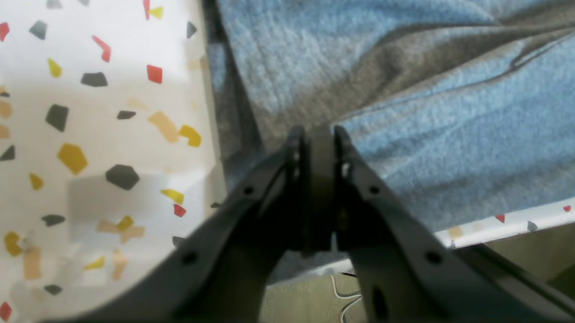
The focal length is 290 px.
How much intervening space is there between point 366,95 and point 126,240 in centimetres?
15.4

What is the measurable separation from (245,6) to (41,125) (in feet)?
0.376

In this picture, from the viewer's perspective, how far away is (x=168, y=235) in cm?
17.4

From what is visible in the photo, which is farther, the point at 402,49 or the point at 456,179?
the point at 456,179

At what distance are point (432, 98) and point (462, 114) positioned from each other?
2.3 cm

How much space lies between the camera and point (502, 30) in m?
0.157

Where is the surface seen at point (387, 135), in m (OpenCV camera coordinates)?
(0.055, -0.014, 0.155)

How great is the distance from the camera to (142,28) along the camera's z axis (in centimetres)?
14.8

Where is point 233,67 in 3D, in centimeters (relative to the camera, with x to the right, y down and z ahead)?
(-2.8, -5.0, 15.8)

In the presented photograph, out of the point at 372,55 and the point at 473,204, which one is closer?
the point at 372,55

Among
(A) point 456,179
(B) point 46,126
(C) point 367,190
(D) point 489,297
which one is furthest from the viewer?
(A) point 456,179

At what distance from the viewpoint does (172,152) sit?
16.4 cm

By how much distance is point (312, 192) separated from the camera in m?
0.098

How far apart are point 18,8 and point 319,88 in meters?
0.141

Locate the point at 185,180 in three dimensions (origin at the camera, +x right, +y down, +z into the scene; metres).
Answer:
(-0.056, 0.011, 0.169)

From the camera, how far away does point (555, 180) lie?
197mm

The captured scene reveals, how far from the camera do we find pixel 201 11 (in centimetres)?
15.0

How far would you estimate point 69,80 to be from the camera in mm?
149

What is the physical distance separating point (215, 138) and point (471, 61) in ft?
0.489

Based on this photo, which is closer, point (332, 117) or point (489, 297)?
point (489, 297)

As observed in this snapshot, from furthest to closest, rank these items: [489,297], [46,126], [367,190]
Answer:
[46,126] → [367,190] → [489,297]

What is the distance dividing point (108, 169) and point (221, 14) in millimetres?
99

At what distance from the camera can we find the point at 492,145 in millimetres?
176
